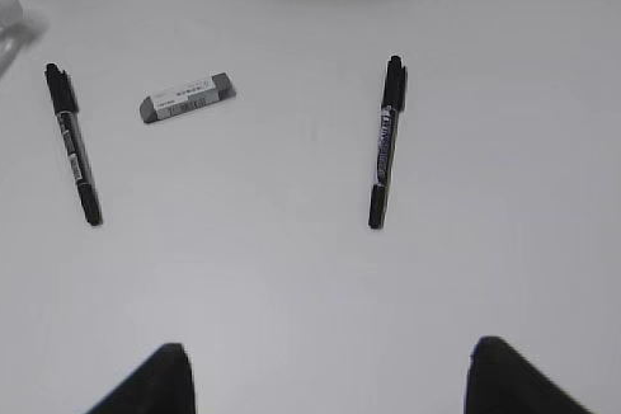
The forward offset of the black pen seen at [59, 80] from the gripper's fingertips along the gripper's pointing direction is 0.35 m.
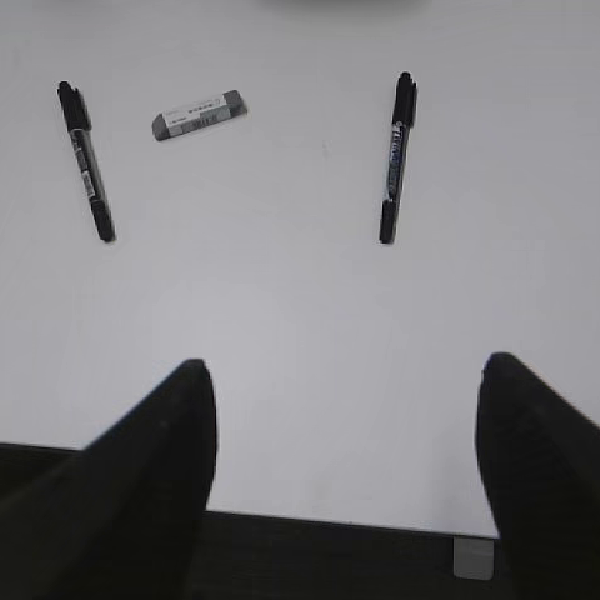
The forward offset of the eraser from the gripper's fingertips along the gripper's pointing direction is 0.33 m.
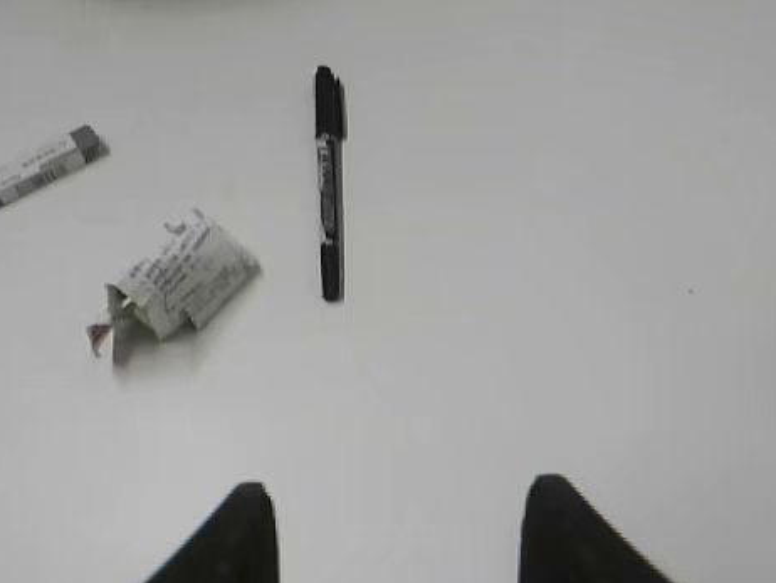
The forward offset of the eraser seen at [81, 147] from the gripper's fingertips along the gripper's pointing direction is 0.32 m.
